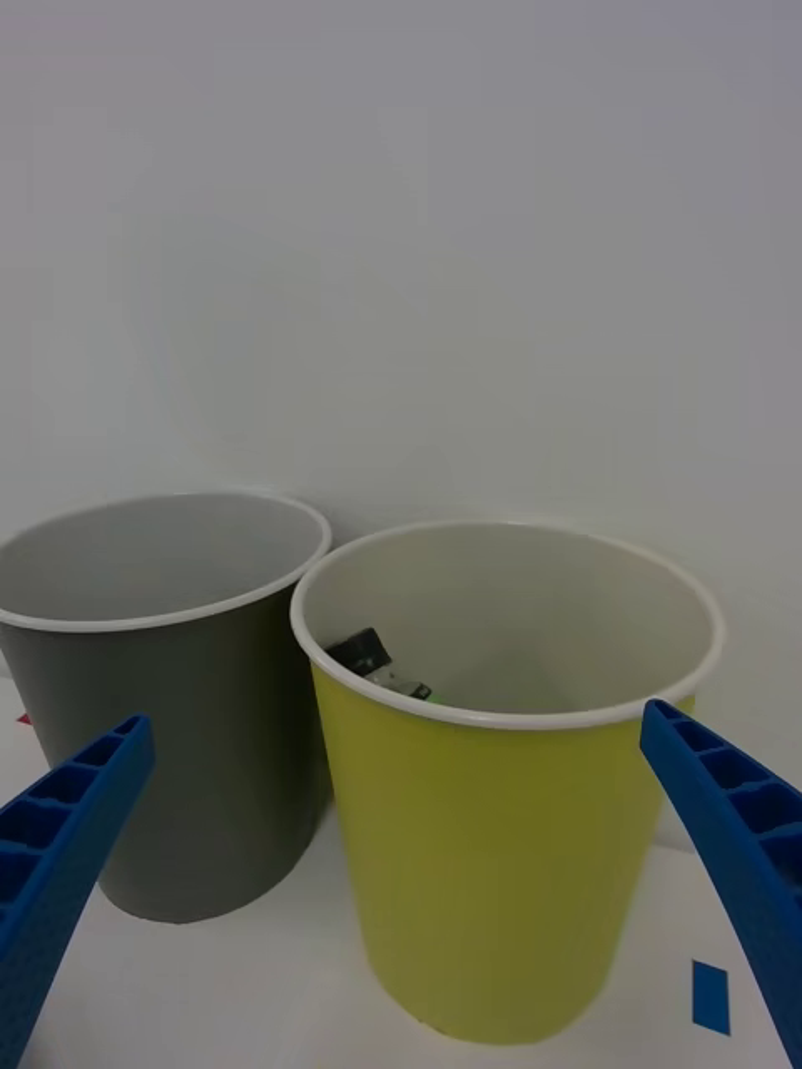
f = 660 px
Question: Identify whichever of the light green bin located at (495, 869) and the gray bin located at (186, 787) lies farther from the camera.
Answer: gray bin

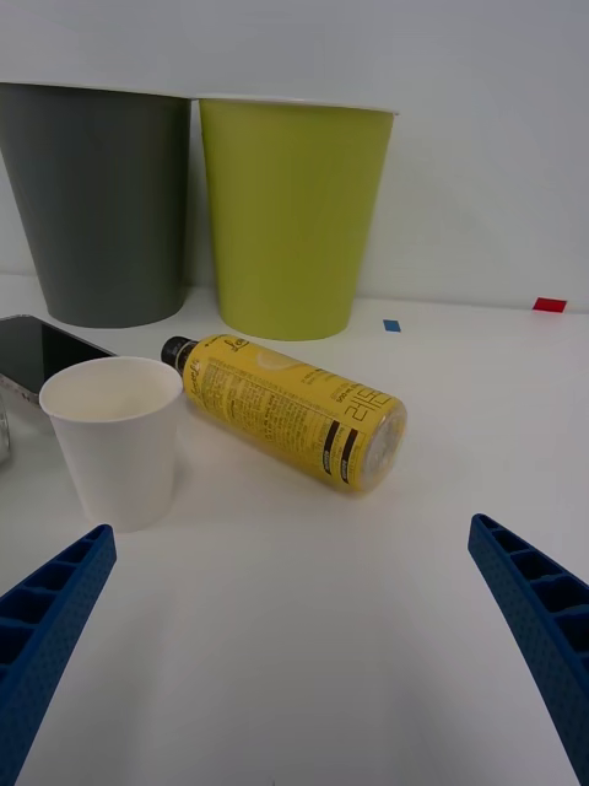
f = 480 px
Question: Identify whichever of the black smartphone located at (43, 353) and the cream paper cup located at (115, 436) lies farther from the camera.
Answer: black smartphone

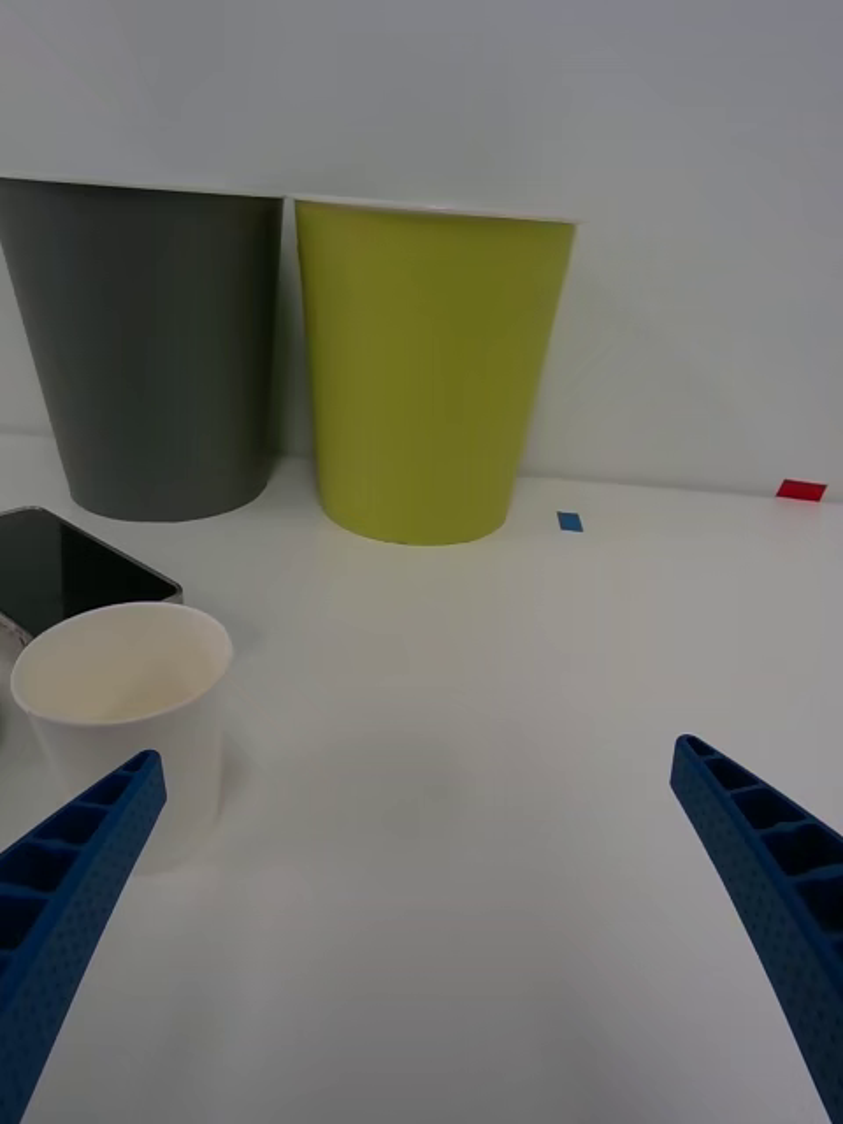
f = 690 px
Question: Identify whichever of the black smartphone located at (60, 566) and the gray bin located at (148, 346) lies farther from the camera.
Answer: gray bin

